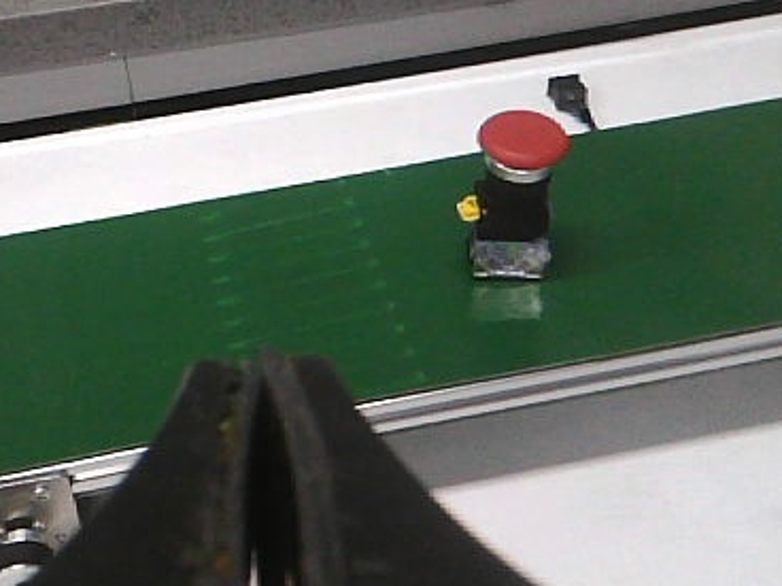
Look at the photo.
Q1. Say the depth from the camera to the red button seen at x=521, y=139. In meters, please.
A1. Around 0.459 m.

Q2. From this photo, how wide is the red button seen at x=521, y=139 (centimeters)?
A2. Around 3.8 cm.

